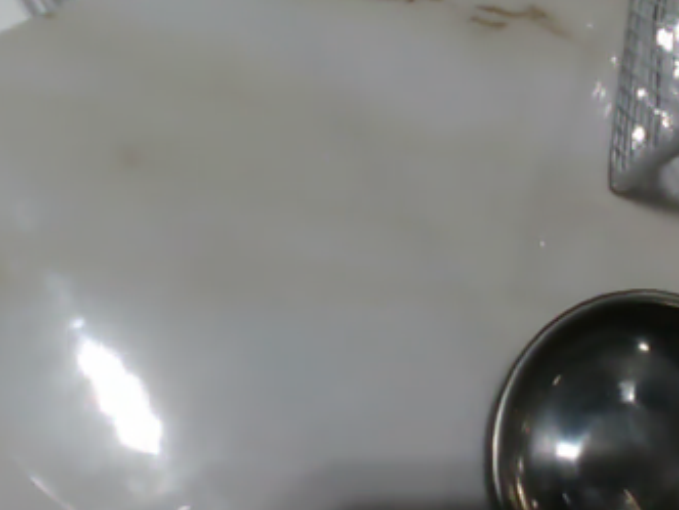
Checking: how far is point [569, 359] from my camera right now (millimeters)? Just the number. 209
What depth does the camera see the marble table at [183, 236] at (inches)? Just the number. 8.5
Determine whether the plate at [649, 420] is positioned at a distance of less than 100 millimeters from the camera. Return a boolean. False
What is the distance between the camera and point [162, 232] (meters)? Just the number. 0.216
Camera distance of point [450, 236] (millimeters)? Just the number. 225
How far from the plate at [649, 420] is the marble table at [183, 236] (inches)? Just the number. 4.6
